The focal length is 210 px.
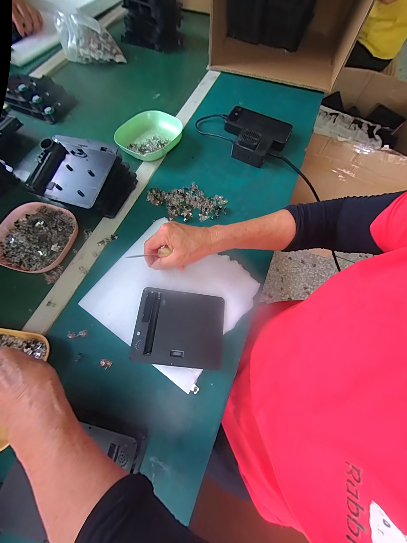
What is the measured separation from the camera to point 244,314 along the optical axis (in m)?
0.351

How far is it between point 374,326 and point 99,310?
0.359m

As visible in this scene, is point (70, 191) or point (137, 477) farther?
point (70, 191)

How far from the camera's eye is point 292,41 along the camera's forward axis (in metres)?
0.617

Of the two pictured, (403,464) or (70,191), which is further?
(70,191)

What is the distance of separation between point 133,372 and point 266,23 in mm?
960

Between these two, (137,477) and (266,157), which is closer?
(137,477)

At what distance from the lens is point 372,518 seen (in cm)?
14.3

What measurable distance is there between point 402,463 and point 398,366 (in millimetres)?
63

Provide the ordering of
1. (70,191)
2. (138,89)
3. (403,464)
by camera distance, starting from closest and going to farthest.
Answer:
(403,464)
(70,191)
(138,89)

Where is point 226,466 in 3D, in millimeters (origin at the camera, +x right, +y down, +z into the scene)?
(38, 316, 342)

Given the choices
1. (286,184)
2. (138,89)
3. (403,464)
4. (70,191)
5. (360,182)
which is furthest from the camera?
(360,182)

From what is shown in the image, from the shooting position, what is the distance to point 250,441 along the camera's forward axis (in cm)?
30.5

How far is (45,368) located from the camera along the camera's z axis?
0.241 meters

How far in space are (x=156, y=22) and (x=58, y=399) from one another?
0.920 m

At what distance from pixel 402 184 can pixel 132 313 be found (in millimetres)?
994

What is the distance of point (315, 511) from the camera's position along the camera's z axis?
166mm

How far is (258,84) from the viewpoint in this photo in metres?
0.597

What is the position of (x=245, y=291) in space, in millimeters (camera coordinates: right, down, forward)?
(73, 34, 364)

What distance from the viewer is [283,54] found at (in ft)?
2.157

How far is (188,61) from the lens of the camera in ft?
2.148

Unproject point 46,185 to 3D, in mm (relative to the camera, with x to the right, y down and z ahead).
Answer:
(-267, -146, 354)

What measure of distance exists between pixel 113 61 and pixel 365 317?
2.879 ft
